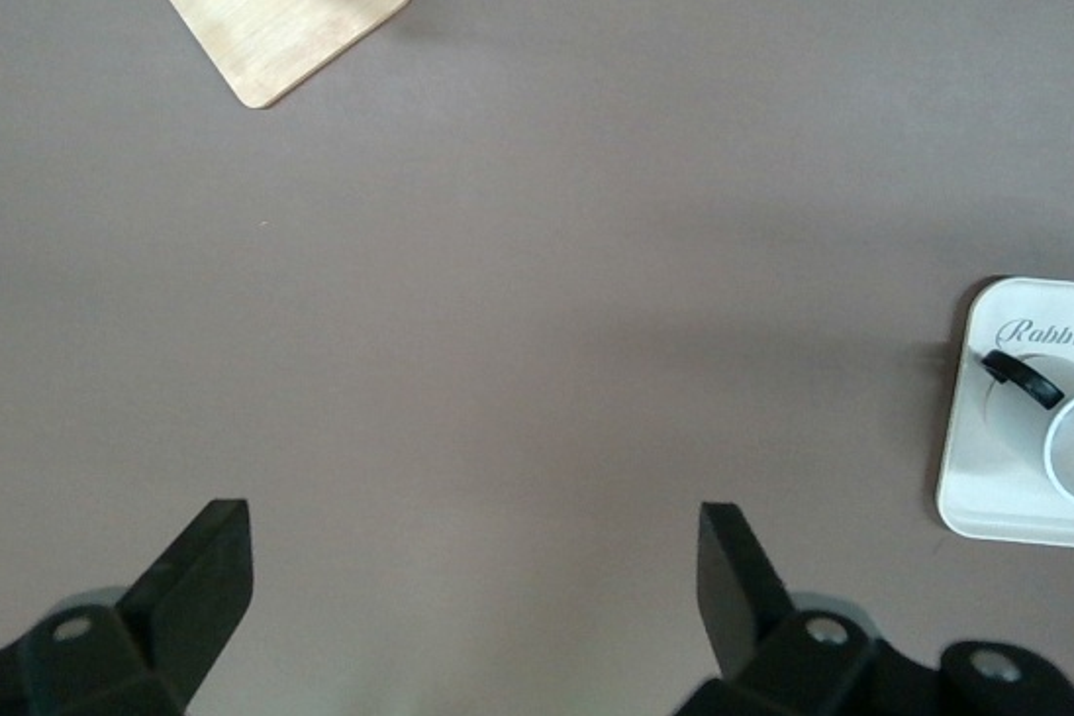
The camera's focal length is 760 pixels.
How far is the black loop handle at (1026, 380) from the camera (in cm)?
57.2
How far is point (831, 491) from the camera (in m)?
0.633
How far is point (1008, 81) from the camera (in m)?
0.573
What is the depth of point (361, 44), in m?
0.591
